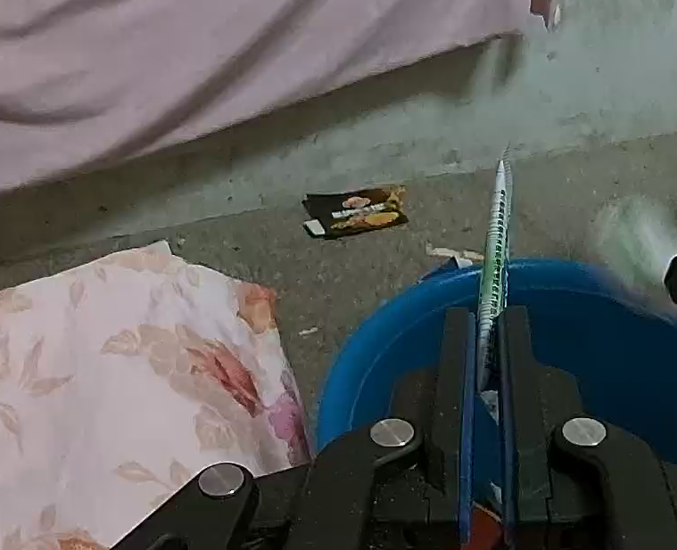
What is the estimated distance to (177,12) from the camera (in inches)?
32.82

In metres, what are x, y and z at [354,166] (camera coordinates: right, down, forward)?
(0.034, -0.245, 1.229)

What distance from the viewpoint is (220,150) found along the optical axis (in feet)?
3.607

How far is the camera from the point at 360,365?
0.308 m

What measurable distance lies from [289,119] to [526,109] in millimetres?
612

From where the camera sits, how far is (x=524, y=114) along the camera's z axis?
1286mm

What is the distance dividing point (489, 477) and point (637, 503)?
43.0 centimetres

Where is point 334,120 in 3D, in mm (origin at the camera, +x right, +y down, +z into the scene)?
(-15, -326, 1142)

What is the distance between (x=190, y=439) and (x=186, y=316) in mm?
96

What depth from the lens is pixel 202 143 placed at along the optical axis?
107.8cm

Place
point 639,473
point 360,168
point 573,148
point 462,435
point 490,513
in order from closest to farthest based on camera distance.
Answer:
point 639,473, point 462,435, point 490,513, point 360,168, point 573,148

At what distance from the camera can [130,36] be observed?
828 mm

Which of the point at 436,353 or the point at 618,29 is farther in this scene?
the point at 618,29

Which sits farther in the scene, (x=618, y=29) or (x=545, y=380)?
(x=618, y=29)

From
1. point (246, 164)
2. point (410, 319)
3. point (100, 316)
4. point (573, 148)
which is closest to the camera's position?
point (100, 316)

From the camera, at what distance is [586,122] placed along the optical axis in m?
1.366

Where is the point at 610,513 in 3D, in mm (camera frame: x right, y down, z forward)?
(33, 33, 60)

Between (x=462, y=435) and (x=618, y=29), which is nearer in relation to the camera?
(x=462, y=435)

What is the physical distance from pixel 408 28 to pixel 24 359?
94.1 cm

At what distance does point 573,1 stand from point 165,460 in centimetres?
132.7

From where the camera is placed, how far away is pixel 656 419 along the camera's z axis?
32.9 cm

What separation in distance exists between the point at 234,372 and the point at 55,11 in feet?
2.591

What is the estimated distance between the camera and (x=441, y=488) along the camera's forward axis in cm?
7.7
